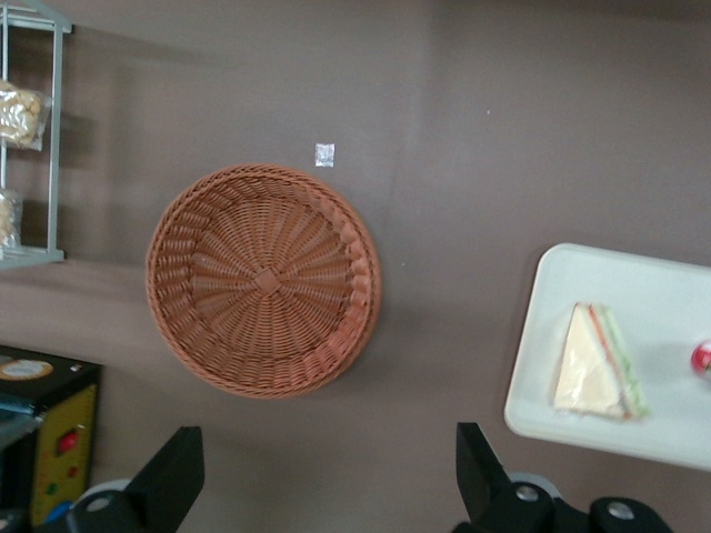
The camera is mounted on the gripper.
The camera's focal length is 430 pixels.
how far away is the wrapped triangular sandwich from the camera in this shot
[millimeters]
Not visible? Then just say "unknown".
The camera is 575 millimetres from the wrapped triangular sandwich.
Point to a cream tray, then give the depth in millimeters. Not visible? Then just say "unknown".
<644, 289>, 562 millimetres
Give me the depth of the spot at pixel <63, 314>. [millimeters]
About 611 millimetres.
Where in the image can you see the round reddish-brown wicker basket? Not visible? Then just say "unknown".
<264, 281>
